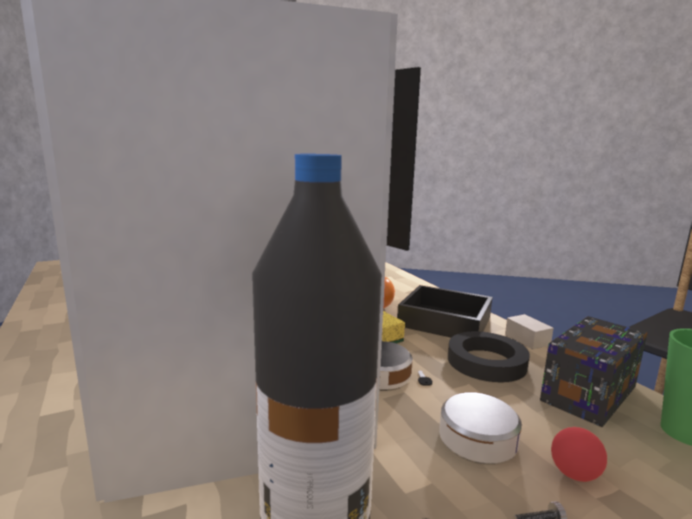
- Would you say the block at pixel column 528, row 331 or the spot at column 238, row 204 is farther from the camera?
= block at pixel column 528, row 331
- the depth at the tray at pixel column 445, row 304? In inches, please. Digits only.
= 34.3
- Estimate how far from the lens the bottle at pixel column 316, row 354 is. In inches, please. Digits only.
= 10.8
